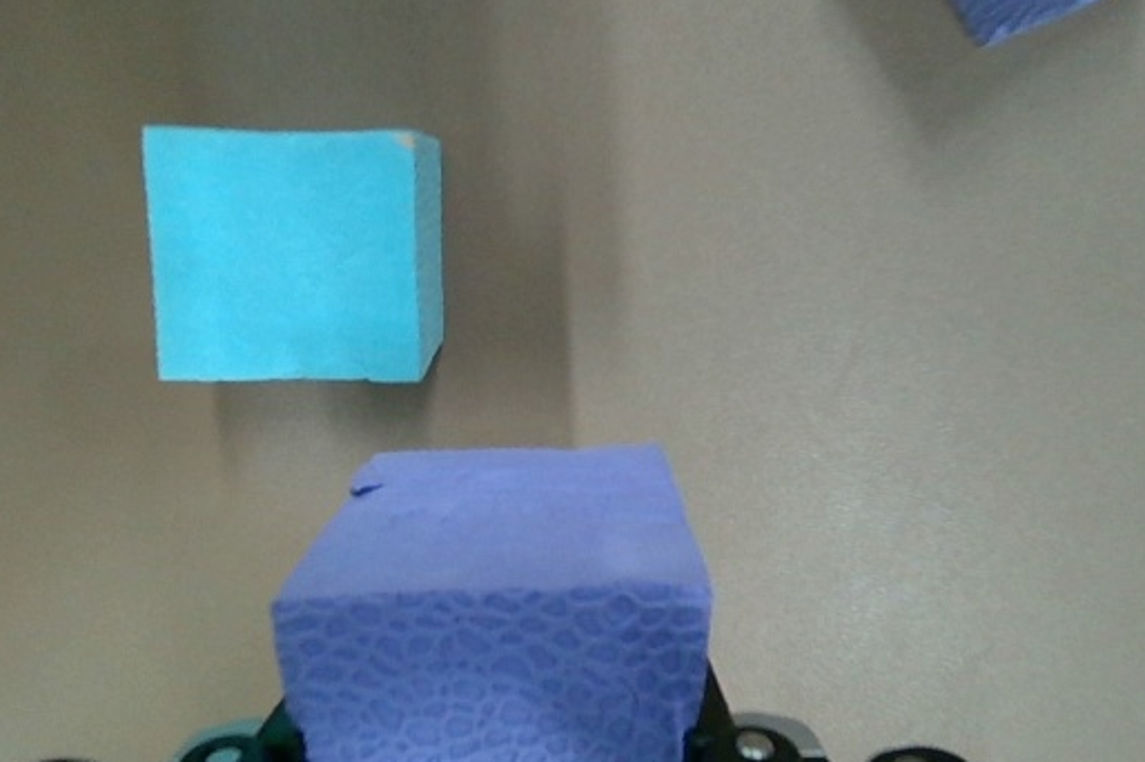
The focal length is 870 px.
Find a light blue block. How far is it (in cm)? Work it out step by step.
Location: (295, 243)
Edge pixels: (291, 376), (294, 131)
Size in pixels = √((294 − 291)² + (376 − 131)²) = 245 px
Actual size ≈ 5.7 cm
Depth = focal length × actual size / size in pixels = 870 × 5.7 / 245 = 20.2 cm
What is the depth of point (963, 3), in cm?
22.8
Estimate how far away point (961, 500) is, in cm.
26.1
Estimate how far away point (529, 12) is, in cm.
24.5
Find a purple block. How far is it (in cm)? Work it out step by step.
Location: (493, 618)
Edge pixels: (281, 662), (705, 662)
Size in pixels = 705 − 281 = 424 px
Actual size ≈ 5.7 cm
Depth = focal length × actual size / size in pixels = 870 × 5.7 / 424 = 11.7 cm
